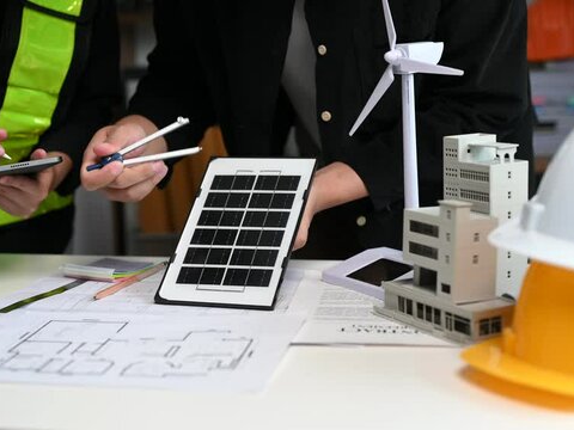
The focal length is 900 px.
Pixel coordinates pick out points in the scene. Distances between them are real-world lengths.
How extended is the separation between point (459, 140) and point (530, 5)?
1712 millimetres

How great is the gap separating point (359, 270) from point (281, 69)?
0.47m

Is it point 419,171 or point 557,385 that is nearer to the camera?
point 557,385

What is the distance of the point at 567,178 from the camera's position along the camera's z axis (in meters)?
0.83

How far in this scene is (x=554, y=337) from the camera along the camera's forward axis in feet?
2.72

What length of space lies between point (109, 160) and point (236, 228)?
21 cm

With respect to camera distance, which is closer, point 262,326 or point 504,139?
point 262,326

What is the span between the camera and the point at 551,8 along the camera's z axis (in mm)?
2554

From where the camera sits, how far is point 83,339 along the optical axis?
998 millimetres

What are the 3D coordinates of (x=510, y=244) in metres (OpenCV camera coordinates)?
(0.21, 0.03, 0.84)

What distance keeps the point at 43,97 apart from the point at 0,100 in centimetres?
9

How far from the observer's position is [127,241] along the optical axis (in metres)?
2.97

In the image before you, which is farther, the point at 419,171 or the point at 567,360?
the point at 419,171

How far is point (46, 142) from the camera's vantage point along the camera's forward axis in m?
1.62

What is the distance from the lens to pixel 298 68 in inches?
62.1

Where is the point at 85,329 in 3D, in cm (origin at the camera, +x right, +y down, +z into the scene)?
(-23, 13, 104)

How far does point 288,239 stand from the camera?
3.81 feet

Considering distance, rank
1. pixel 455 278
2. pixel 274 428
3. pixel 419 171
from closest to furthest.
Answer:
pixel 274 428, pixel 455 278, pixel 419 171

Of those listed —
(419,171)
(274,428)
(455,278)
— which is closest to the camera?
(274,428)

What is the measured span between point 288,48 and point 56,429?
0.93m

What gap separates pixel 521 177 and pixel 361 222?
1.62ft

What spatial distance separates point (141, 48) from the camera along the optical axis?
3015mm

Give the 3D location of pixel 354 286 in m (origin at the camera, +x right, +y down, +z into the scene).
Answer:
(0.09, 0.09, 1.18)
